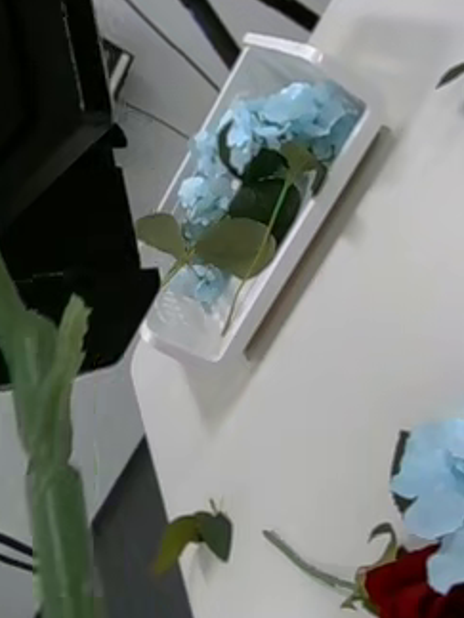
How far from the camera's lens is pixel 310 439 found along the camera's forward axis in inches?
27.93

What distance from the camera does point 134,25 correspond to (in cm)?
230.3

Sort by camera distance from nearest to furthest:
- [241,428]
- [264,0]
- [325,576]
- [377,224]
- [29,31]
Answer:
[29,31] → [325,576] → [377,224] → [241,428] → [264,0]

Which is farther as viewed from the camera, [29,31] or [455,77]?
[455,77]

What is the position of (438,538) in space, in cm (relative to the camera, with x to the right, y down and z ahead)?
(10.7, 12.0, 40.1)

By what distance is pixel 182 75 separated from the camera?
240.2cm

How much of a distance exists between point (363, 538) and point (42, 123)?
55.4 centimetres

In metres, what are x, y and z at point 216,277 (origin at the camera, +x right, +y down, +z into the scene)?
(-0.021, -0.042, 0.993)

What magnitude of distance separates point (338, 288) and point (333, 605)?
31.0 cm

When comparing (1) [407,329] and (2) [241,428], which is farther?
(2) [241,428]

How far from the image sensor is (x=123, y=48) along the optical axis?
2314 millimetres

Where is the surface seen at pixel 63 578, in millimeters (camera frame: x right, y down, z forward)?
(-22, 36, 98)

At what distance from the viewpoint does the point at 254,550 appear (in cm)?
71.6

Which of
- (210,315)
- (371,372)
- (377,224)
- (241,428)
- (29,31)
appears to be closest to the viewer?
(29,31)

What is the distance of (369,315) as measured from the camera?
0.706 meters

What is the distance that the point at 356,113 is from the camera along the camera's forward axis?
81.3cm

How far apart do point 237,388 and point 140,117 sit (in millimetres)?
1718

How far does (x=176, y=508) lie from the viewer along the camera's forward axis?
89.0 centimetres

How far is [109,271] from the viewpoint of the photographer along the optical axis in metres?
0.152

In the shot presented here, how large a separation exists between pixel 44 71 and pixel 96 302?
0.064 metres

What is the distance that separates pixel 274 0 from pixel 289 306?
75.0 centimetres

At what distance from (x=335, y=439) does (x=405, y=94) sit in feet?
1.251

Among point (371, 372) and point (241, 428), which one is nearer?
point (371, 372)
